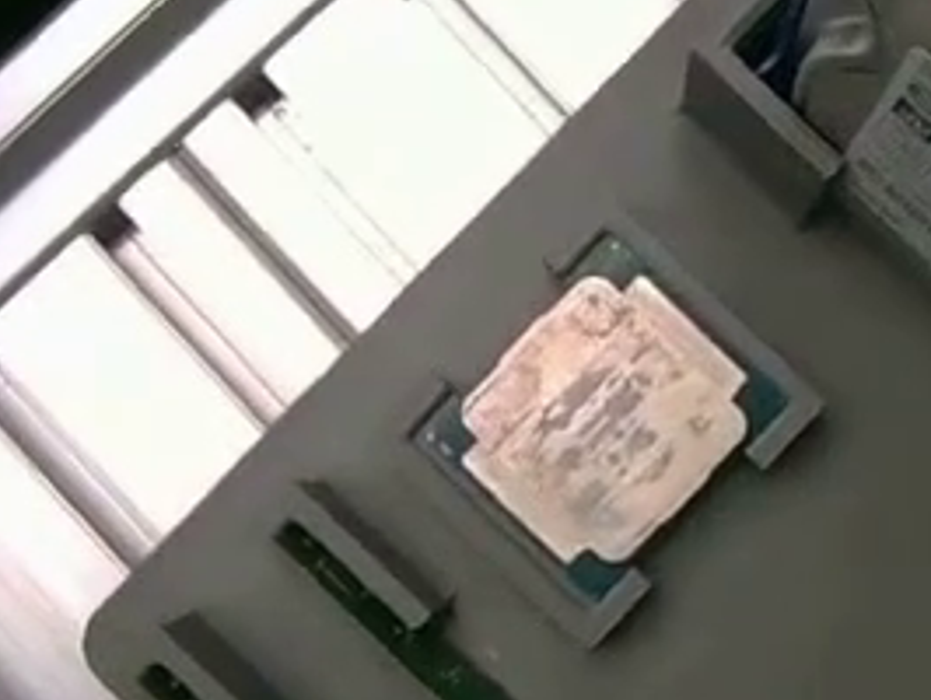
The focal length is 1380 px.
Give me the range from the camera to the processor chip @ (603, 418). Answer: 0.257 m
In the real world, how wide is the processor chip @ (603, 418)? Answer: 0.050 m
